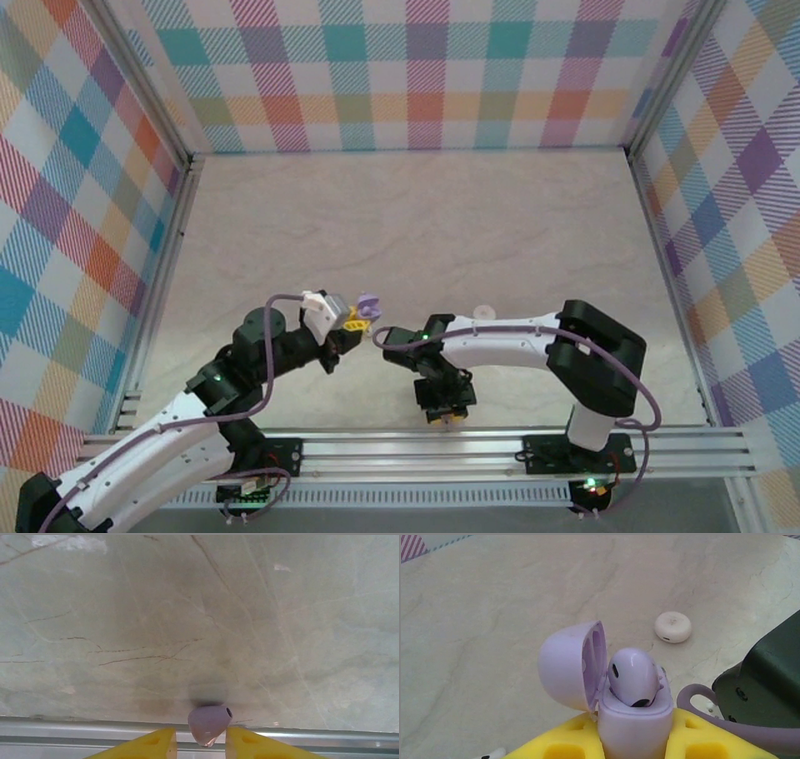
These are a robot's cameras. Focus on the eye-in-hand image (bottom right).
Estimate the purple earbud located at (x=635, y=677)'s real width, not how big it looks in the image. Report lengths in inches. 0.5in
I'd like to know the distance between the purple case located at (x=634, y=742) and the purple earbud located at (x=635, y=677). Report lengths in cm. 1.5cm
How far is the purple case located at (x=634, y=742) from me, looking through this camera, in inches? 2.7in
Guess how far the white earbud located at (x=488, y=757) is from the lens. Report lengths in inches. 10.4in
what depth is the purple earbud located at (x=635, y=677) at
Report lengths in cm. 7.3cm
